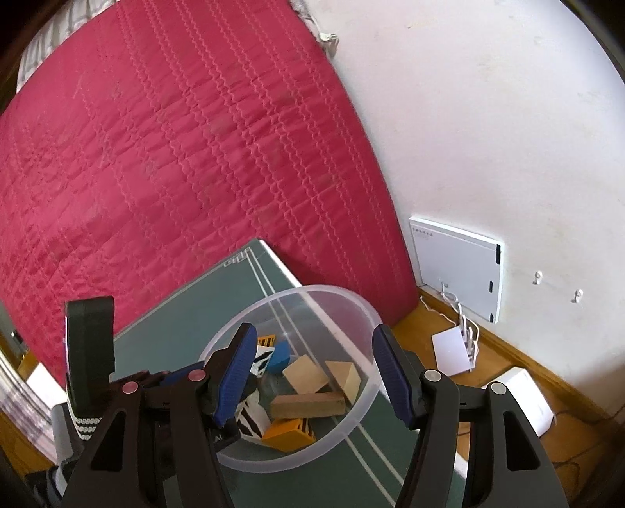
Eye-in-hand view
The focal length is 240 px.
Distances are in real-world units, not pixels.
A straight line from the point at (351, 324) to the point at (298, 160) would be 59.9 cm long.
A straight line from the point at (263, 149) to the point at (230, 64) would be 32.3 cm long.
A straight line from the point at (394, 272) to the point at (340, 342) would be 79.7 cm long.
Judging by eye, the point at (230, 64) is 52.1 cm from the camera.
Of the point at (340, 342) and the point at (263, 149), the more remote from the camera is the point at (263, 149).
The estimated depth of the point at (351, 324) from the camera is 26.1 cm.
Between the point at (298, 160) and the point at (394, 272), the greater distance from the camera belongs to the point at (394, 272).
